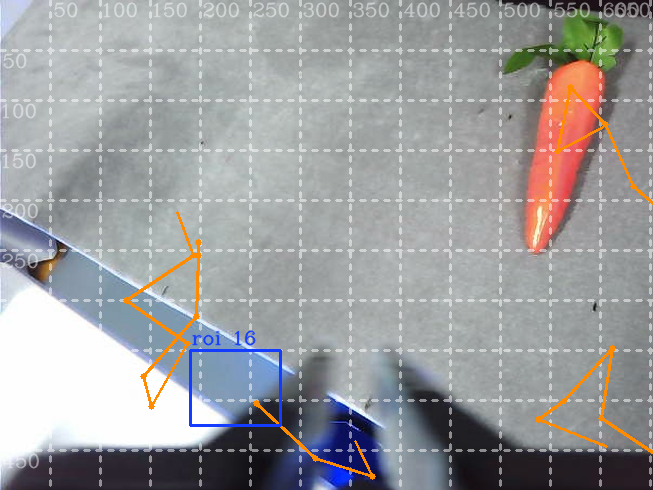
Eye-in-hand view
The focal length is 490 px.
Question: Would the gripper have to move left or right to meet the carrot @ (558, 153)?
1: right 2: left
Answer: 1

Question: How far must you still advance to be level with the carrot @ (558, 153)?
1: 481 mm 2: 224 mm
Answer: 2

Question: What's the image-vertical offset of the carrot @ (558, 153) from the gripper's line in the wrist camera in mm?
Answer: up by 18 mm

